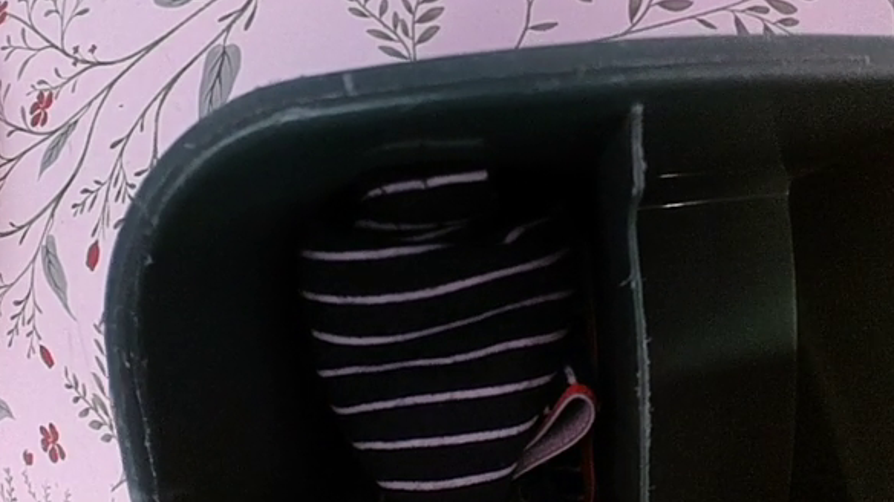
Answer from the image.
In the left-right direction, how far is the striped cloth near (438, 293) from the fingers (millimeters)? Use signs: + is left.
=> 3
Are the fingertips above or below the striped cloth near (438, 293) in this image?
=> below
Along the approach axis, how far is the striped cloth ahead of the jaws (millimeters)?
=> 5
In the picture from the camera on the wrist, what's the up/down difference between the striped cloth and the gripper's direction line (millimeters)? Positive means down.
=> -39
